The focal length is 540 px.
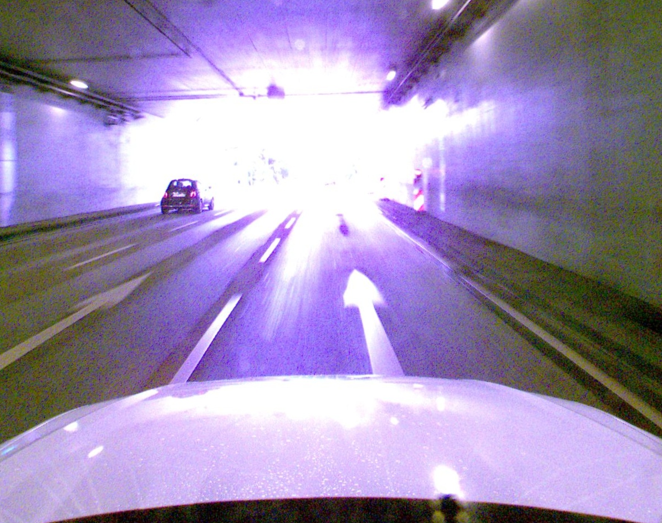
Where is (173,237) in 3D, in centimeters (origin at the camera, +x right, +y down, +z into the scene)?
(-398, -65, 1354)

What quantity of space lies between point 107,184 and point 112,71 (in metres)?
7.06

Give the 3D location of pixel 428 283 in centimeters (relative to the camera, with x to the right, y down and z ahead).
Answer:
(131, 25, 739)

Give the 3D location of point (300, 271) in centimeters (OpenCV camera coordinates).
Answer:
(-48, 11, 835)

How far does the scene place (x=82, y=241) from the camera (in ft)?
42.8

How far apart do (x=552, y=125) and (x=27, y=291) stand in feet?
25.1

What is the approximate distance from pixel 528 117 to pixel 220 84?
14.5 meters

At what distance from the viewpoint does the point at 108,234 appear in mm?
14508

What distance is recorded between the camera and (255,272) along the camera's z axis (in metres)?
8.48

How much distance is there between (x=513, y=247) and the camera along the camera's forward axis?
9141 millimetres

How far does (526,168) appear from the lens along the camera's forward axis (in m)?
8.70

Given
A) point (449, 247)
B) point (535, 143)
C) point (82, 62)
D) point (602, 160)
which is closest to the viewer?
point (602, 160)

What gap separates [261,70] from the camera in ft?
58.1

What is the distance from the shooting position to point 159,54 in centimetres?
1472

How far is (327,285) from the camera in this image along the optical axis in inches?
292

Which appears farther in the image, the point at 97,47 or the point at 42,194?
the point at 42,194

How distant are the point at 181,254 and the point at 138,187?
17.6m

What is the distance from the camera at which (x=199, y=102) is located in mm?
24695

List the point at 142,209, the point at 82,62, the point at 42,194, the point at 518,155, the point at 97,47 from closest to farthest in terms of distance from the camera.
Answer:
the point at 518,155 → the point at 97,47 → the point at 82,62 → the point at 42,194 → the point at 142,209

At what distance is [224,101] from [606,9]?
21569mm

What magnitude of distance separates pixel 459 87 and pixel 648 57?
7532 mm

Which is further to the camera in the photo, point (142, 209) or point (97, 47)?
point (142, 209)

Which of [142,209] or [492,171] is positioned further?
[142,209]
